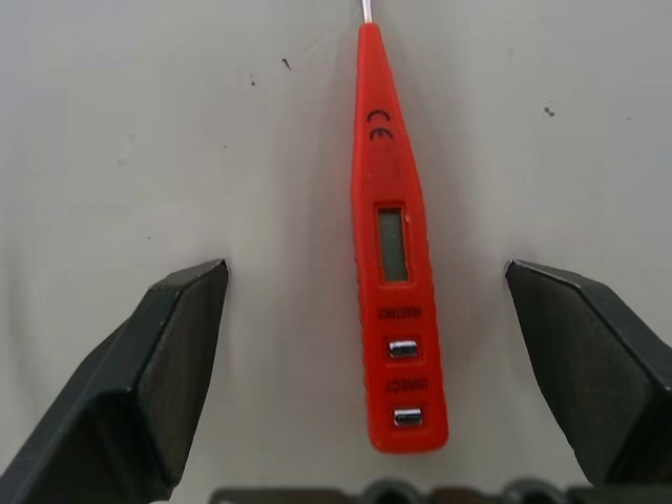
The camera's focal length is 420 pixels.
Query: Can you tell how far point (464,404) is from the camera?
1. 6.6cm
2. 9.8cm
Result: 2
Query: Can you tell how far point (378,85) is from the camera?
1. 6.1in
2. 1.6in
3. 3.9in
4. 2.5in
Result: 3
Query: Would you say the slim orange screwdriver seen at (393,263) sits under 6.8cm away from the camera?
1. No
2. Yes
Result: 1
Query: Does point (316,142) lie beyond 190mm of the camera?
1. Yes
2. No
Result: 2
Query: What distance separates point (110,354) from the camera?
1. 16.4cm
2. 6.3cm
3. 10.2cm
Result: 2
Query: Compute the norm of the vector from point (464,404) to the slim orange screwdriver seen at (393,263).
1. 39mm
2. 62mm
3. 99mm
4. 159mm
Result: 1
